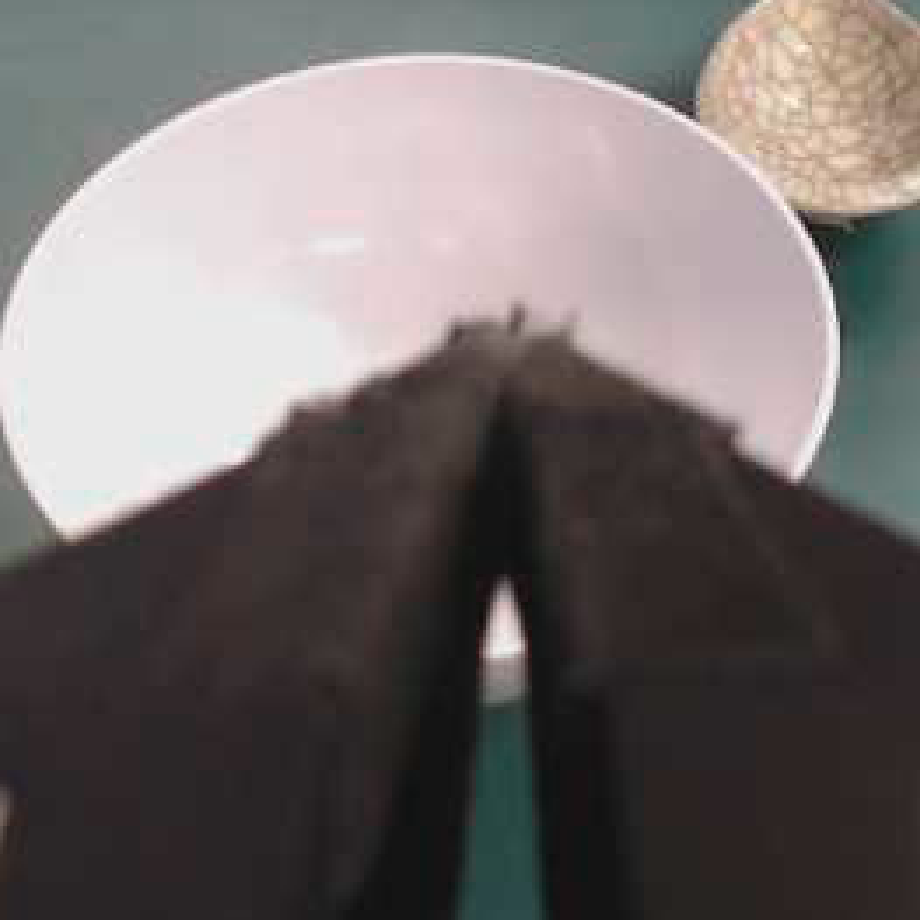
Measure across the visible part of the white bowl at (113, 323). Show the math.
Actual size ≈ 15.6 cm
Edges: (4, 313), (813, 247)
Size in pixels = √((813 − 4)² + (313 − 247)²) = 812 px
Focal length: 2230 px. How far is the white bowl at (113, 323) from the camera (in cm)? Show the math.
Depth = focal length × actual size ÷ size in pixels = 2230 × 15.6 ÷ 812 = 42.8 cm
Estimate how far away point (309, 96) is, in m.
0.480
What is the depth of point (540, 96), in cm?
47.8
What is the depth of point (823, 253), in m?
0.504
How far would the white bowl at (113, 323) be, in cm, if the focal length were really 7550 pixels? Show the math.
Depth = focal length × actual size ÷ size in pixels = 7550 × 15.6 ÷ 812 = 145.0 cm
